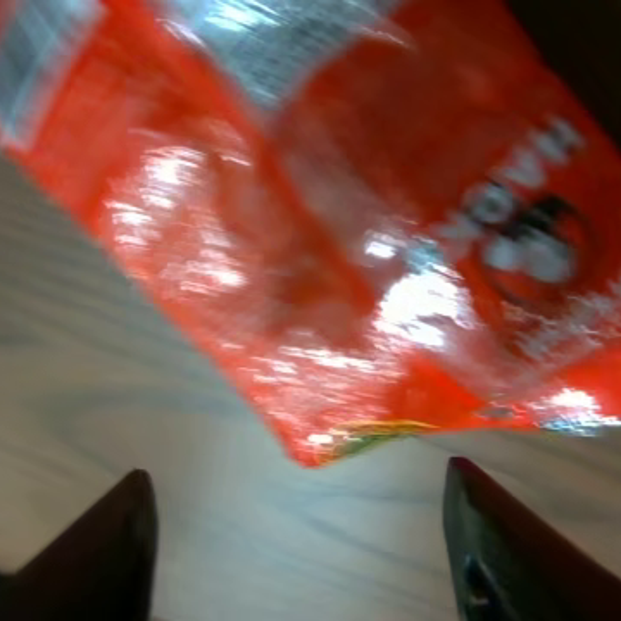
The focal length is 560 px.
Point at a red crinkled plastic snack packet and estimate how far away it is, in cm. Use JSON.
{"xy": [332, 164], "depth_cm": 9.5}
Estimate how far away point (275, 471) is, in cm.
20.0
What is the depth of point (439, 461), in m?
0.176
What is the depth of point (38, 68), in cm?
10.4
